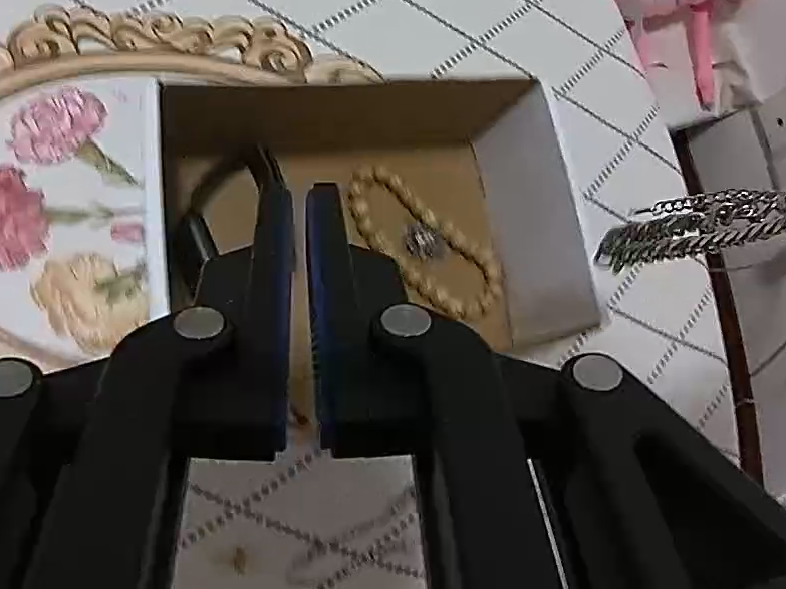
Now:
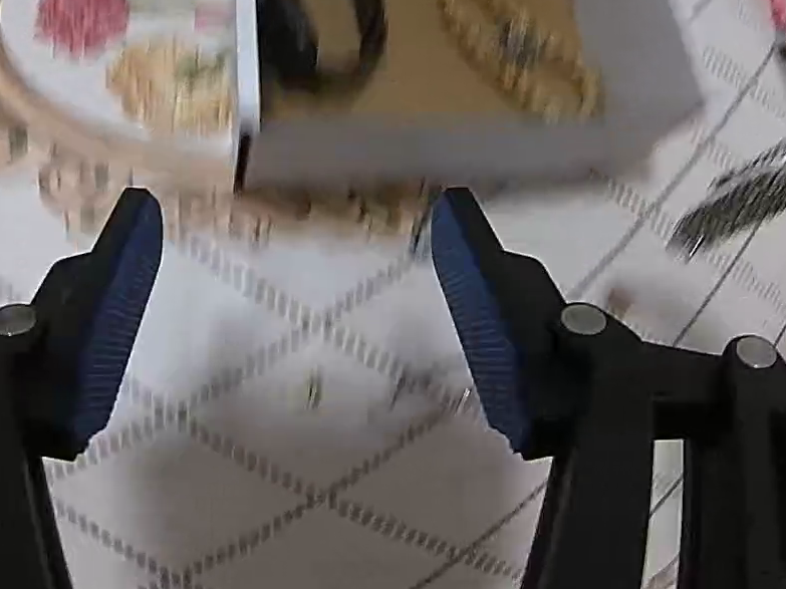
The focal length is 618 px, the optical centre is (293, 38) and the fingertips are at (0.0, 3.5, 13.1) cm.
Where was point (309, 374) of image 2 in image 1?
[233, 544]
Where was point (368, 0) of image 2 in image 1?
[277, 209]
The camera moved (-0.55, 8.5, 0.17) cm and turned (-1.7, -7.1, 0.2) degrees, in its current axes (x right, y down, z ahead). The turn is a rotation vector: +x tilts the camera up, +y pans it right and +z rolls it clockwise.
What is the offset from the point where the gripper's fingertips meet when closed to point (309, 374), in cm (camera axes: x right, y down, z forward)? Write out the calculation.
Match in image 1: (233, 544)
Lens distortion: too large to triangulate
Estimated depth: about 20.0 cm
Right of the camera: about 0.6 cm
Down from the camera: about 12.2 cm
Offset = (right, down, depth) - fingertips = (0.6, 12.2, 20.0) - (0.0, 3.5, 13.1) = (0.6, 8.7, 6.9) cm
Would the fingertips close on that exact spot? no
